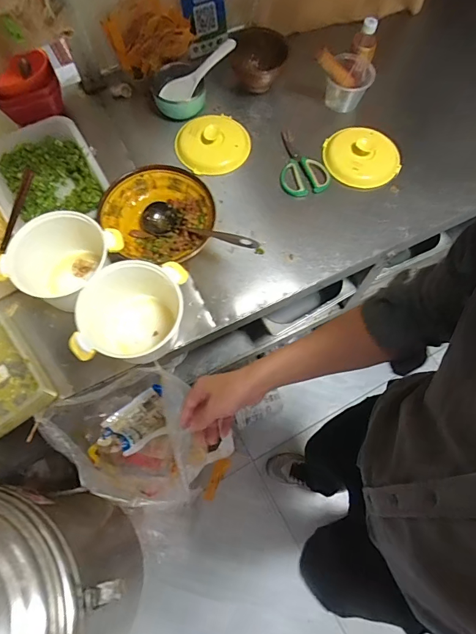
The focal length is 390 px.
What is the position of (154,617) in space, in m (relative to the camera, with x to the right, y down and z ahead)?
(-0.261, 0.938, 1.231)

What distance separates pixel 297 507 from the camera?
4.375ft

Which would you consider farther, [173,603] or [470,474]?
[173,603]

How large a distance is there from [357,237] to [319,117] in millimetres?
327

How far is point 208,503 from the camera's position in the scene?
1.308m

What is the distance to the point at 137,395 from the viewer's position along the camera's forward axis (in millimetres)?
947

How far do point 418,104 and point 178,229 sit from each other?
84.3 centimetres

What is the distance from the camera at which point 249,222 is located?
0.854m

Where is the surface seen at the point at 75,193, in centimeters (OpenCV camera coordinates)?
(-35.4, -26.9, 86.1)

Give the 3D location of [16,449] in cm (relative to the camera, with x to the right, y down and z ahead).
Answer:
(-56.8, 34.0, 101.3)

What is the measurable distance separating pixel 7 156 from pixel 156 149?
35.5 centimetres

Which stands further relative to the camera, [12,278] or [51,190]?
[51,190]

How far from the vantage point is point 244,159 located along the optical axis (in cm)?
92.8

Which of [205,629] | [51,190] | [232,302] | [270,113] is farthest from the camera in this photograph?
[205,629]

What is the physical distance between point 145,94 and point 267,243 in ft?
1.676

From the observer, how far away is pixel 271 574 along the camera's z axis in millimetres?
1283

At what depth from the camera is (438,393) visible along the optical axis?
372mm

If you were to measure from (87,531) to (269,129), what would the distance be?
993 mm

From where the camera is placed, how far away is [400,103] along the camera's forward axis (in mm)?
1101

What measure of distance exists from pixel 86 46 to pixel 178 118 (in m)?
0.261

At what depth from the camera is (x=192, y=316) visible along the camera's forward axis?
0.784m

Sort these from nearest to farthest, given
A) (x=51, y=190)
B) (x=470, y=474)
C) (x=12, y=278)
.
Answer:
(x=470, y=474) → (x=12, y=278) → (x=51, y=190)

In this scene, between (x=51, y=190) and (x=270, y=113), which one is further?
(x=270, y=113)
